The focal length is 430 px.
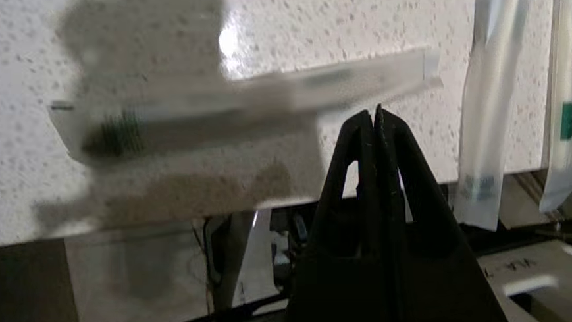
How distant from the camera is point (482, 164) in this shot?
0.930 feet

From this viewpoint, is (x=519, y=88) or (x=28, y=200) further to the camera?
(x=519, y=88)

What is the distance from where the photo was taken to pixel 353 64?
254 millimetres

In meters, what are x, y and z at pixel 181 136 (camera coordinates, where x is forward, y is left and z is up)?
(0.242, 0.056, 0.014)

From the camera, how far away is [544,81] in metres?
0.294

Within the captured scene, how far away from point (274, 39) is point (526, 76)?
186 mm

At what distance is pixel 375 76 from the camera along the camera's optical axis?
259 mm

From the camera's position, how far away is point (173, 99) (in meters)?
0.235

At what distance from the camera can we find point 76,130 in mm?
228

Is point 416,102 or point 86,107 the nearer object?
point 86,107

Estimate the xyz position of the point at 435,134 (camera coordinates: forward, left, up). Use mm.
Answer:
(286, -104, 19)

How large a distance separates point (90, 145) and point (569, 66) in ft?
1.029

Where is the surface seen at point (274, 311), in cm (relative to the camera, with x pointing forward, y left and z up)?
(39.3, 0.9, -13.6)

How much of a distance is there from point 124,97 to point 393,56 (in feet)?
0.514

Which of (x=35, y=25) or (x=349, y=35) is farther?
(x=349, y=35)

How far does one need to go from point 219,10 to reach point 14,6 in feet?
0.317

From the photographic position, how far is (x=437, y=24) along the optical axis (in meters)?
0.267

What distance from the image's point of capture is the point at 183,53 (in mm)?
242

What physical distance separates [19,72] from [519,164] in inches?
12.65

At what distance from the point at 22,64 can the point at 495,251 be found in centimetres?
44.3

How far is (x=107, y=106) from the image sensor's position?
0.753ft
